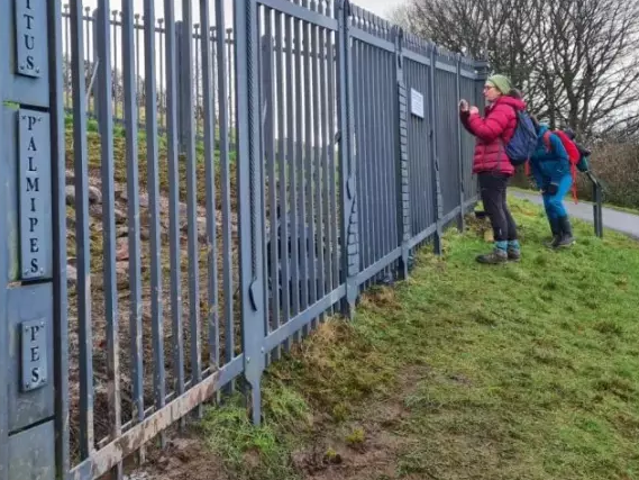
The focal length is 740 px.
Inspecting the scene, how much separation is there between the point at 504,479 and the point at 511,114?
4.85 metres

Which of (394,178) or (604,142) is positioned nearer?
(394,178)

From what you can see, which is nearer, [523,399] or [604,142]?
[523,399]

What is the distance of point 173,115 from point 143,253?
9.39 feet

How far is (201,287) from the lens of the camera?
5017mm

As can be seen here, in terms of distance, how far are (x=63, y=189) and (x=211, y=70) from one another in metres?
1.42

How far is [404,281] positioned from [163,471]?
3.93m

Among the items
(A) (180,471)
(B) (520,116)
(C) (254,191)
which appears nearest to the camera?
(A) (180,471)

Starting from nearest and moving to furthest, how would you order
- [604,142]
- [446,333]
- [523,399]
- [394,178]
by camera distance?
[523,399] → [446,333] → [394,178] → [604,142]

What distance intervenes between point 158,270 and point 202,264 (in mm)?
2086

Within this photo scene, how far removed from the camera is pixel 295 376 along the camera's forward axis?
4.23 metres

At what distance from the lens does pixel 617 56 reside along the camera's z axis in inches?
1071

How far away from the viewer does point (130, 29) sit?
2.57 metres

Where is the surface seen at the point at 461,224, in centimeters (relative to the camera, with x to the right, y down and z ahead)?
(168, -20, 910)

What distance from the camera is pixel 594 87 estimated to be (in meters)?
27.2

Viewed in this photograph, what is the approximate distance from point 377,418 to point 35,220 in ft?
8.51

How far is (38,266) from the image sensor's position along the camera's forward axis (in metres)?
2.01

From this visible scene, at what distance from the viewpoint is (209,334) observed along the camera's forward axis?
3368 millimetres

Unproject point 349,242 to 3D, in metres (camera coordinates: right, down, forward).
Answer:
(0.20, 0.01, 5.22)

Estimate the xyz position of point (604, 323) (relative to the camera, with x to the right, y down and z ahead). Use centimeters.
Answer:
(228, 66, 628)

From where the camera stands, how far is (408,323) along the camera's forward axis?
563 cm

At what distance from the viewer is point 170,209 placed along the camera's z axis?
3.02 metres
